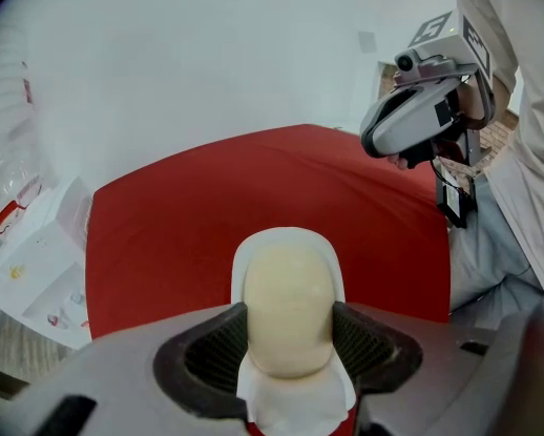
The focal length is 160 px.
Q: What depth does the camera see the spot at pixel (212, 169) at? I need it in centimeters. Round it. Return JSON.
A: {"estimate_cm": 39}
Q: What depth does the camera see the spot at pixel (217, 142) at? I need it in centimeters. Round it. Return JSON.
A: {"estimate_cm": 58}
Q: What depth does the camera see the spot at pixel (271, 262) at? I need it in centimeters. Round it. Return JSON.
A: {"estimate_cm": 9}
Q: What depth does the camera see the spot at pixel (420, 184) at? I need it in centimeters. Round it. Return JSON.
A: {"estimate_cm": 33}
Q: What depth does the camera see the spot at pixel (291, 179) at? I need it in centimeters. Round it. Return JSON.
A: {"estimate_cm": 35}
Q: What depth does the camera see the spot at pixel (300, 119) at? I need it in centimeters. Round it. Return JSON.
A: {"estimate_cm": 80}
